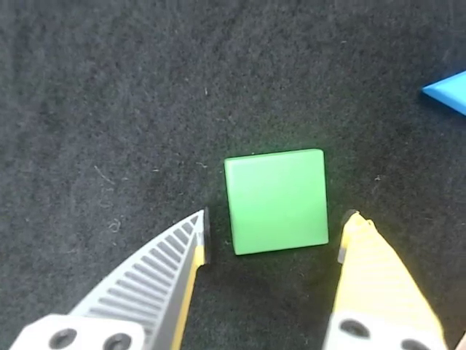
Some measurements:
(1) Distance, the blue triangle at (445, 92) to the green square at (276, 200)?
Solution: 7.8 centimeters.
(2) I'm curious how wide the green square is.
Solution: 3.8 centimeters.
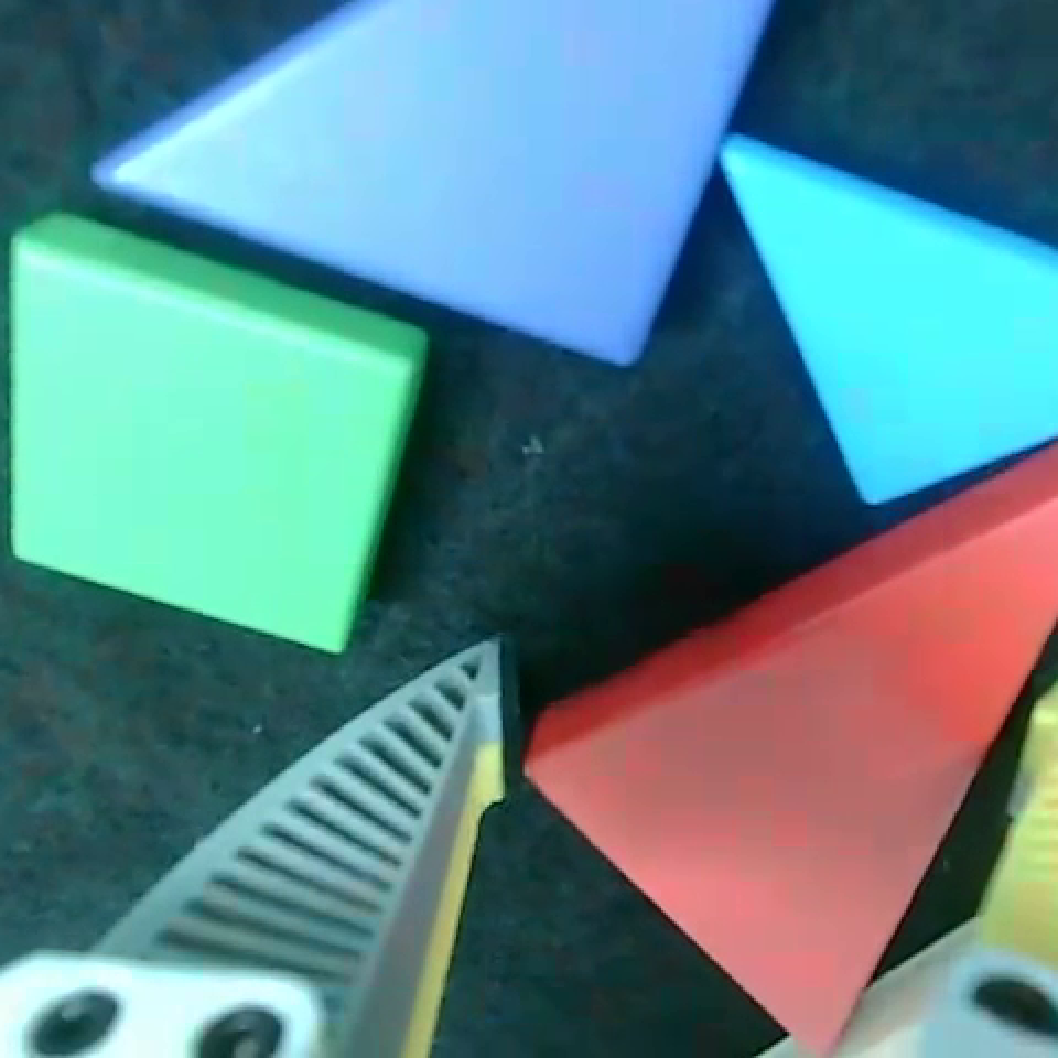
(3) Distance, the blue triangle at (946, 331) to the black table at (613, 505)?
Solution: 3.9 centimeters.
